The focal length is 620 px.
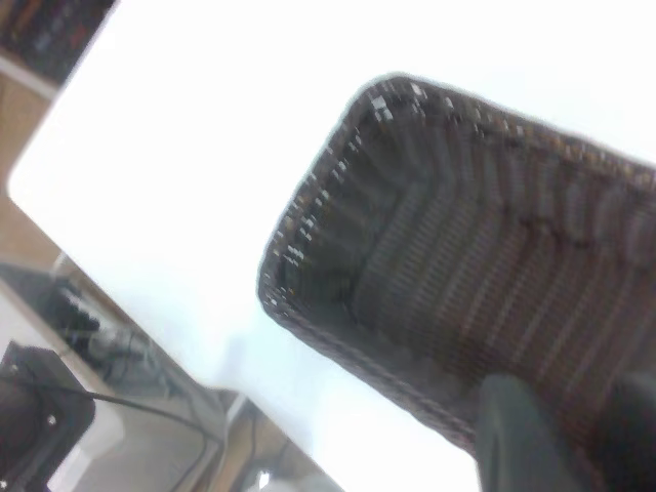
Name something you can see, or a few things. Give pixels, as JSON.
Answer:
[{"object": "black basket", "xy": [492, 235]}, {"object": "black box", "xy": [37, 410]}]

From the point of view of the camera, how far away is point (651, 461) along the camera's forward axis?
109 millimetres

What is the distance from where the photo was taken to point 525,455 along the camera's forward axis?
0.094m

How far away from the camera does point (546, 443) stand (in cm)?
9.8
